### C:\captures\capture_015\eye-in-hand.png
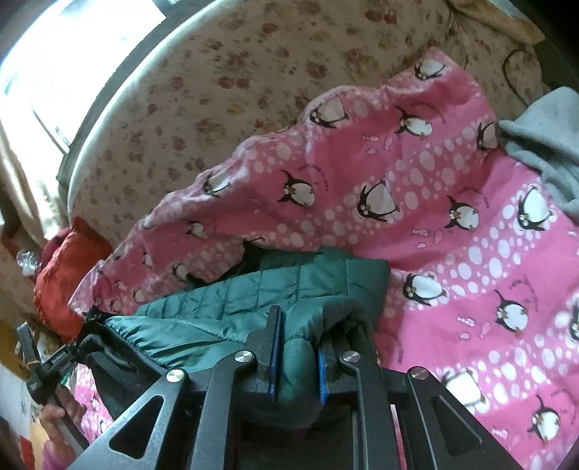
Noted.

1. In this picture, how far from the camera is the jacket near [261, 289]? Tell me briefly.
I'd estimate 258 mm.
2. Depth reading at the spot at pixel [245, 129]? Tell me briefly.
Roughly 292 mm.
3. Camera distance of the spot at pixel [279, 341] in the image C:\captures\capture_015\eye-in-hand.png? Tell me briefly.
It's roughly 91 mm from the lens.
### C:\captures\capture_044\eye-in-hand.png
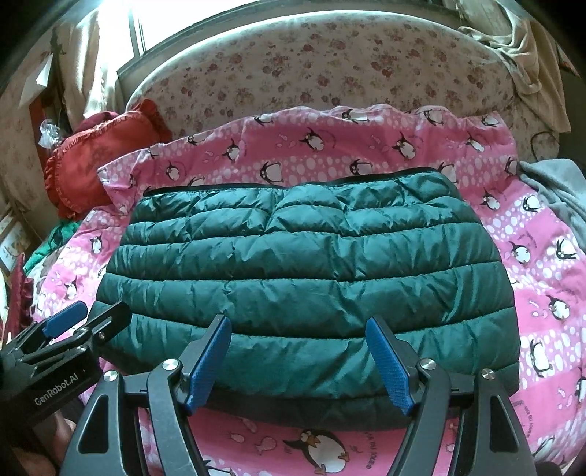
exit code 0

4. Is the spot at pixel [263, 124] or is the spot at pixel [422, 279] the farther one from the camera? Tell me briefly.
Probably the spot at pixel [263, 124].
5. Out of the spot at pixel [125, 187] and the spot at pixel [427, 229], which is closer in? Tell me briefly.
It looks like the spot at pixel [427, 229] is nearer.
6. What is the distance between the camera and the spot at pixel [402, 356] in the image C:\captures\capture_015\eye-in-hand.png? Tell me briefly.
Somewhere near 190 mm.
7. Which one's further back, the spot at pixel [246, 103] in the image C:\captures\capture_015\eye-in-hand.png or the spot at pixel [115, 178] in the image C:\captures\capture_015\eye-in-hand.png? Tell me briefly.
The spot at pixel [115, 178] in the image C:\captures\capture_015\eye-in-hand.png is the farther one.
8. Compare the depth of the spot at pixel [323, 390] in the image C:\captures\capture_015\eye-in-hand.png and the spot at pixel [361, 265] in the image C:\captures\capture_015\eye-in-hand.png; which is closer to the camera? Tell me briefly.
The spot at pixel [323, 390] in the image C:\captures\capture_015\eye-in-hand.png.
